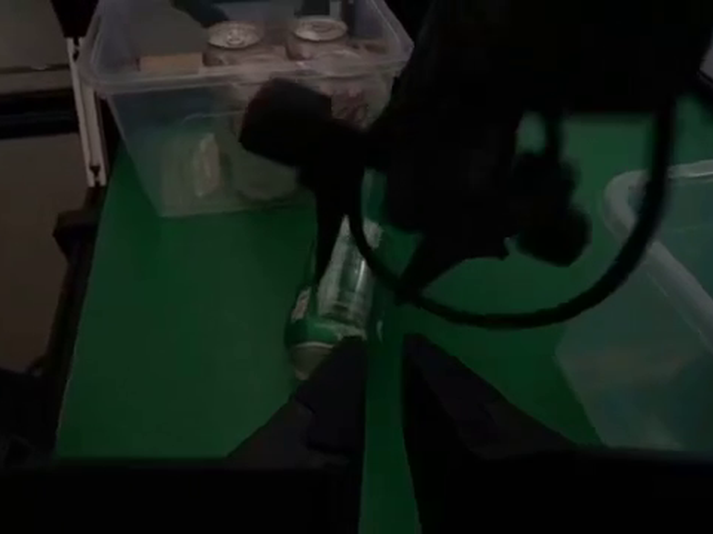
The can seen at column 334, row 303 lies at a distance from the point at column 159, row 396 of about 14.2 cm.
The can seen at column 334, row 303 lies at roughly 31.2 cm from the camera.
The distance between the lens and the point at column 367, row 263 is 33.0 cm.
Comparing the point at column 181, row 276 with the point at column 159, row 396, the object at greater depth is the point at column 181, row 276.
